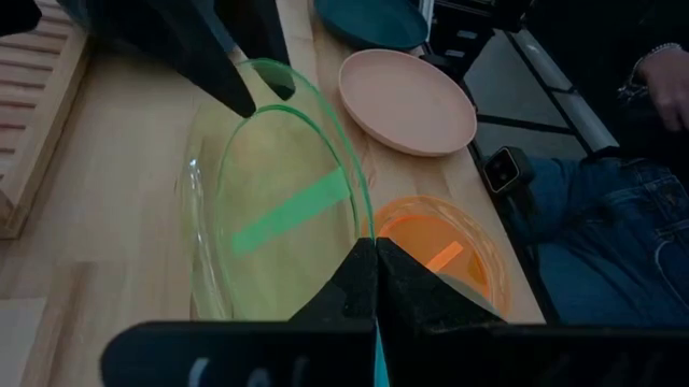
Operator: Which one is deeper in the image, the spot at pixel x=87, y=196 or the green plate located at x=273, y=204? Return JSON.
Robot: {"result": "spot at pixel x=87, y=196"}
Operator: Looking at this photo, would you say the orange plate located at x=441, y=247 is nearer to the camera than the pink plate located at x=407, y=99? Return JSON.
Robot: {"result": true}
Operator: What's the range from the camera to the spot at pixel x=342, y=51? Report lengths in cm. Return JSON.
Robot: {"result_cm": 52.3}
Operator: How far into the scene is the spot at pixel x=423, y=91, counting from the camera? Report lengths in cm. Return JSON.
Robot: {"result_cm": 51.7}
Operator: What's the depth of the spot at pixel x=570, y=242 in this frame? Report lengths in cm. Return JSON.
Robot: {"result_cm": 49.7}
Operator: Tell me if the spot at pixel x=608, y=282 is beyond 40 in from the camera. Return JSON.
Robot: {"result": false}
